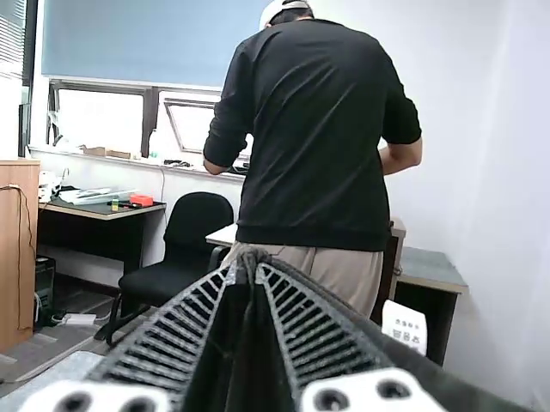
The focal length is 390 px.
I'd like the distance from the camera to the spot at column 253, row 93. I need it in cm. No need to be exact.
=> 76 cm or so.
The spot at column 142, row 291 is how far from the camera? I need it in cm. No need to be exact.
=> It's 162 cm away.
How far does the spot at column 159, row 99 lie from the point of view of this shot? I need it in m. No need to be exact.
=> Depth: 2.06 m.
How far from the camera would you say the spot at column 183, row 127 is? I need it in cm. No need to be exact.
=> Roughly 200 cm from the viewpoint.
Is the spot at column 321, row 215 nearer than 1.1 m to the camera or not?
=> Yes.
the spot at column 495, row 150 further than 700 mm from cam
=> Yes.
